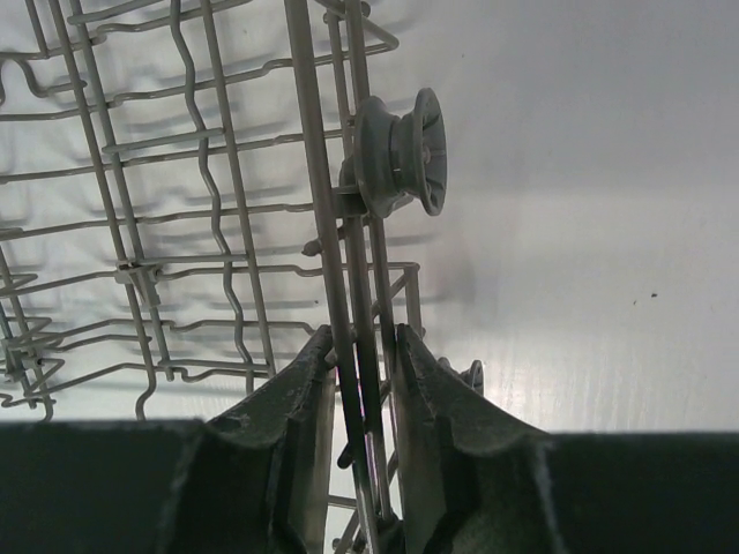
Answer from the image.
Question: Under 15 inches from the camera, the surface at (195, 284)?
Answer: Yes.

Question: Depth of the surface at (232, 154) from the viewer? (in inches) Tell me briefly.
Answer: Roughly 8.3 inches from the viewpoint.

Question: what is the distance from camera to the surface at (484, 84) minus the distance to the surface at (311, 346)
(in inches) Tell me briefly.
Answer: About 2.1 inches further away.

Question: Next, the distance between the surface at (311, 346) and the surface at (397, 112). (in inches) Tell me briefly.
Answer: Estimated: 4.4 inches.

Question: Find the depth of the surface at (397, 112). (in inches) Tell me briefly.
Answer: About 7.3 inches from the camera.

